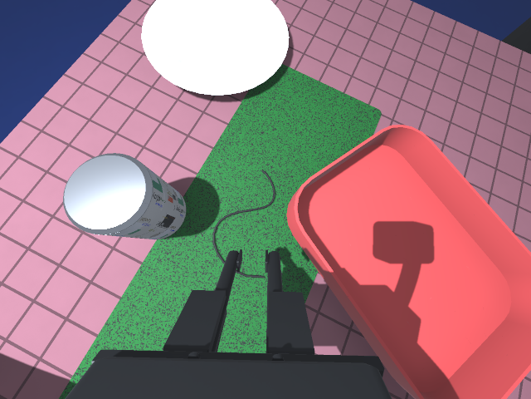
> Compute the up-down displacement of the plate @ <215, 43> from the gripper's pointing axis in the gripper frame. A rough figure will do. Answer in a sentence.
The up/down offset of the plate @ <215, 43> from the tool axis, in the tool frame, is 249 millimetres up.
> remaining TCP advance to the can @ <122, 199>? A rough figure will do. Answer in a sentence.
Ignoring sideways offset, the can @ <122, 199> is ahead of the fingertips along the gripper's pointing direction by 8 millimetres.
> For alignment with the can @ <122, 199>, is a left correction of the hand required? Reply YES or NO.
YES.
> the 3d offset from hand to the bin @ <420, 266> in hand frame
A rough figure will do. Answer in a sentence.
Reaching the bin @ <420, 266> means the fingers travel 224 millimetres right, 75 millimetres down and 98 millimetres forward.
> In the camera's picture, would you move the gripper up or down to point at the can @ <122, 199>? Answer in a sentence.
In the gripper's camera frame, the direction toward the can @ <122, 199> is up.
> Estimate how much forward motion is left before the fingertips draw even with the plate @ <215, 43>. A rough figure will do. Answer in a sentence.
Along the gripper's pointing direction, the plate @ <215, 43> lies ahead of the fingertips by 248 millimetres.
